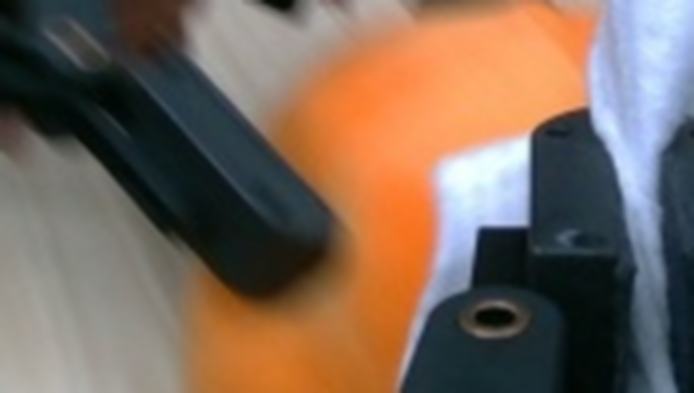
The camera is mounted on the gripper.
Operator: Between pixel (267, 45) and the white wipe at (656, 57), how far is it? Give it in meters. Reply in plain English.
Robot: Best guess: 0.286 meters.
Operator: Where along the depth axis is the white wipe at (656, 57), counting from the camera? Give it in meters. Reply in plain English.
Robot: Close to 0.091 meters.
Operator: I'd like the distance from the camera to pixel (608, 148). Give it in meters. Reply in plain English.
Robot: Looks like 0.091 meters.
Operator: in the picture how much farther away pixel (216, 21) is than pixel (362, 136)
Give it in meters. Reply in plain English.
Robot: By about 0.261 meters.
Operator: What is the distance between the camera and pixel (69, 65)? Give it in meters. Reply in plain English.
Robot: Roughly 0.134 meters.
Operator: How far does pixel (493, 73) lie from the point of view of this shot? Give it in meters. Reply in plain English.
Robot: I'd say 0.124 meters.
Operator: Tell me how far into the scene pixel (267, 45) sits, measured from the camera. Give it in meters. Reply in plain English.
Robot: The depth is 0.366 meters.
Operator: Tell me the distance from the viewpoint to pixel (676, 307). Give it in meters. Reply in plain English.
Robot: The depth is 0.078 meters.
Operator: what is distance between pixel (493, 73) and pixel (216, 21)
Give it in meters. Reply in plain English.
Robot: approx 0.273 meters
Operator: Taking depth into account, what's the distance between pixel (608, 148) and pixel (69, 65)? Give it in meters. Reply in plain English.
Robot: Best guess: 0.081 meters.
